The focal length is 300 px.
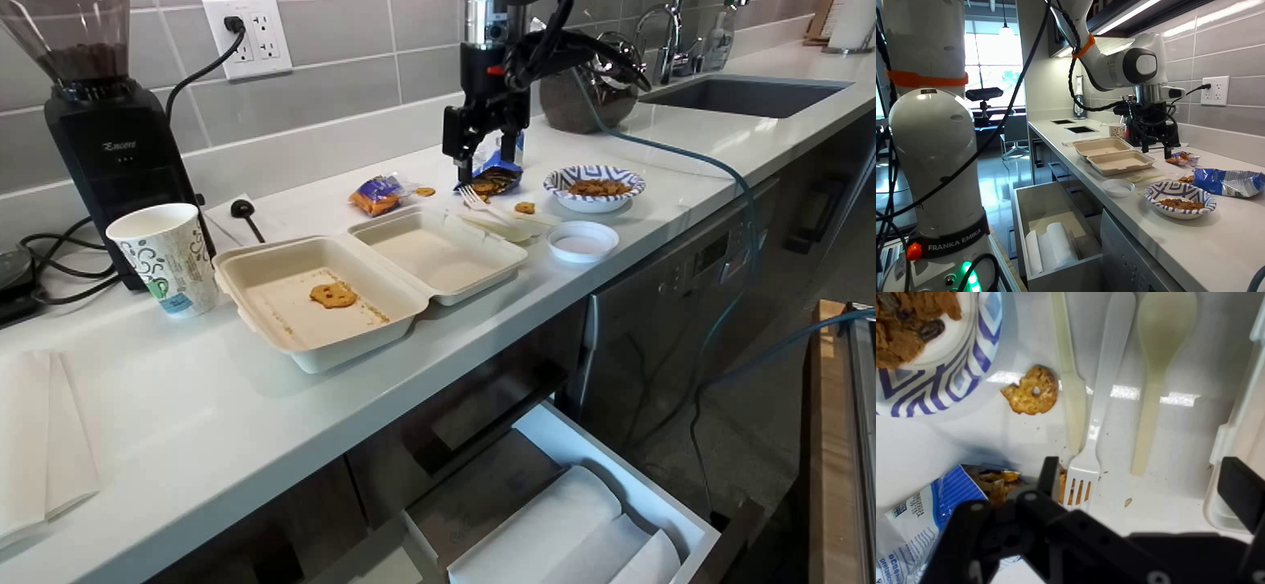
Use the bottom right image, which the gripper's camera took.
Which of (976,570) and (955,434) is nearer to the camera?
(976,570)

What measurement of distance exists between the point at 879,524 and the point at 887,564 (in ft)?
0.13

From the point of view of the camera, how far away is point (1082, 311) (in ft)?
0.65

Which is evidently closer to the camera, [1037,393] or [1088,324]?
[1088,324]

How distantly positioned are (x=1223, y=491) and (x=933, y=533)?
22.9 centimetres

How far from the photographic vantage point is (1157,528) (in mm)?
275

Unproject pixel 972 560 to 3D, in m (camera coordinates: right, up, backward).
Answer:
(-0.027, -0.034, -0.084)

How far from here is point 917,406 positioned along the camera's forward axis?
0.20m

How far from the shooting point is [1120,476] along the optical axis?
25.3 cm

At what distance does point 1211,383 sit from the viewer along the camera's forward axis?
210mm

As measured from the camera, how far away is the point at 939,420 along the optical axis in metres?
0.24

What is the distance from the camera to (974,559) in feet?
0.28

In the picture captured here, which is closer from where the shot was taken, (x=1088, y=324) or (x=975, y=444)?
(x=1088, y=324)

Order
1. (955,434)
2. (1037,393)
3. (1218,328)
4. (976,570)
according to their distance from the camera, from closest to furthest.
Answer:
1. (976,570)
2. (1218,328)
3. (1037,393)
4. (955,434)

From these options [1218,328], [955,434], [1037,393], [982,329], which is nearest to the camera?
[982,329]

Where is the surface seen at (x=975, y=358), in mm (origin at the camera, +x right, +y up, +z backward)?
(-57, 48, -181)

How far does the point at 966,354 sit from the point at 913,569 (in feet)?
0.63

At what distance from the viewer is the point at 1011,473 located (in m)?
0.25

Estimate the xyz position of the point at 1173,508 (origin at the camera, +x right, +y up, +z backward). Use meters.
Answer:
(0.093, -0.064, -0.263)

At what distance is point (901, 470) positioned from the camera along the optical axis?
270 millimetres

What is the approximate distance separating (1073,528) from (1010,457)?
17.4 centimetres

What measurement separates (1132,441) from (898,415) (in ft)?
0.55

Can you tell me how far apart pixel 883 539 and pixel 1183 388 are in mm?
283
